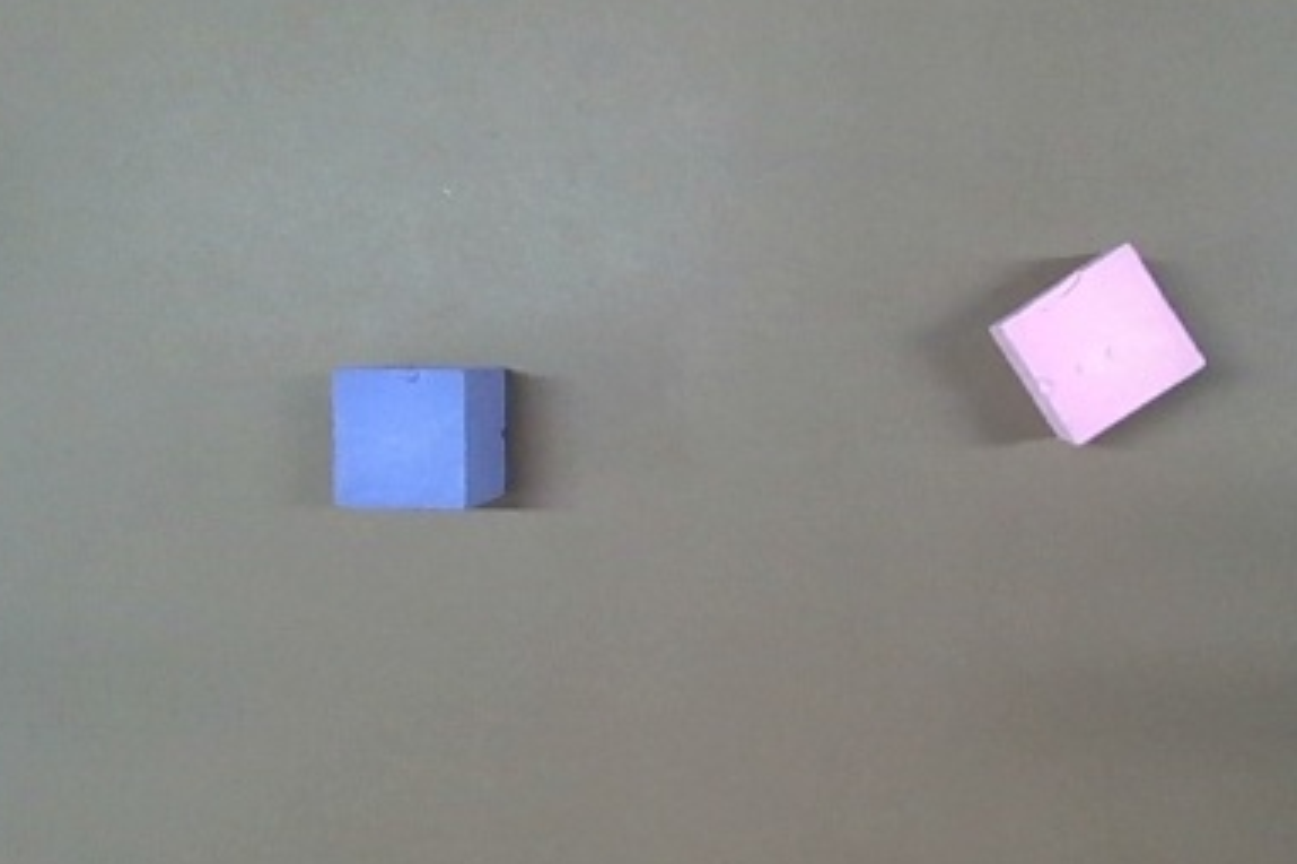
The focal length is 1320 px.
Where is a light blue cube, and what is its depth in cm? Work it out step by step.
Pixel: (421, 435)
Endpoints: (333, 438), (506, 438)
Size in pixels = 506 - 333 = 173 px
Physical size ≈ 7.4 cm
Depth = focal length · physical size / size in pixels = 1320 · 7.4 / 173 = 56.5 cm
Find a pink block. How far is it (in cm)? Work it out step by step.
Pixel: (1098, 343)
Endpoints: (1031, 389), (1165, 304)
Size in pixels = √((1165 - 1031)² + (389 - 304)²) = 159 px
Physical size ≈ 6.4 cm
Depth = focal length · physical size / size in pixels = 1320 · 6.4 / 159 = 53.1 cm
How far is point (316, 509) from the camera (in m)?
0.624
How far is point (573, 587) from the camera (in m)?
0.624
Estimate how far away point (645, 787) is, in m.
0.636
